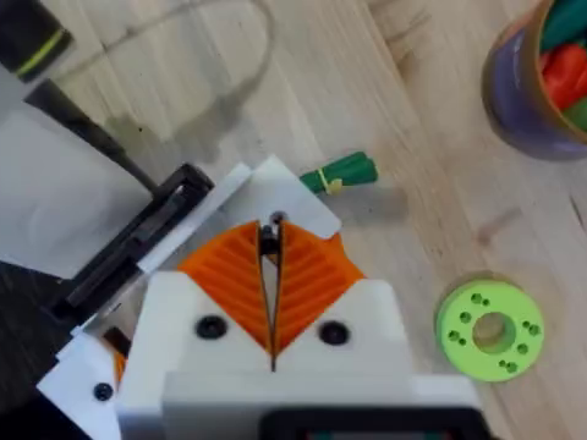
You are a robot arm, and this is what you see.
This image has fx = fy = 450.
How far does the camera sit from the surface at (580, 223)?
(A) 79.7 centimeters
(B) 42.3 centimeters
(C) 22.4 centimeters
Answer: (B) 42.3 centimeters
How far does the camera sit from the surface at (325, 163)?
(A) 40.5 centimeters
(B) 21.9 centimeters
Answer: (A) 40.5 centimeters
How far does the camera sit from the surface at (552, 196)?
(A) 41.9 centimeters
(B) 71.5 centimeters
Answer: (A) 41.9 centimeters
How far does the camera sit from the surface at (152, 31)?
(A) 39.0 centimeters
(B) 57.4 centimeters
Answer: (A) 39.0 centimeters
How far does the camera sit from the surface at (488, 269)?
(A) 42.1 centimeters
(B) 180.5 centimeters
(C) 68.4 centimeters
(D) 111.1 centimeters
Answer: (A) 42.1 centimeters
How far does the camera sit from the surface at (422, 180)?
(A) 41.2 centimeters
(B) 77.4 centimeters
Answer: (A) 41.2 centimeters
